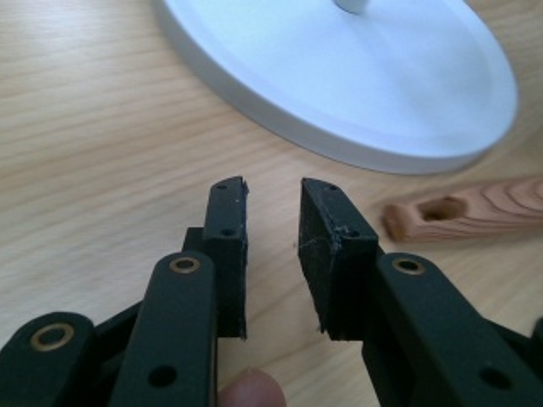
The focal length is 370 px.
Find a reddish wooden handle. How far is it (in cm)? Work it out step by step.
Location: (521, 204)
Endpoints: (487, 186), (494, 233)
Apparent span = sqrt((494 - 487)^2 + (233 - 186)^2) = 48 px
Physical span ≈ 1.8 cm
Depth = focal length * physical span / apparent span = 370 * 1.8 / 48 = 13.9 cm
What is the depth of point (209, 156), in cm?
13.3
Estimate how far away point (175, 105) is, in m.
0.140
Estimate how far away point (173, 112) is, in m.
0.138
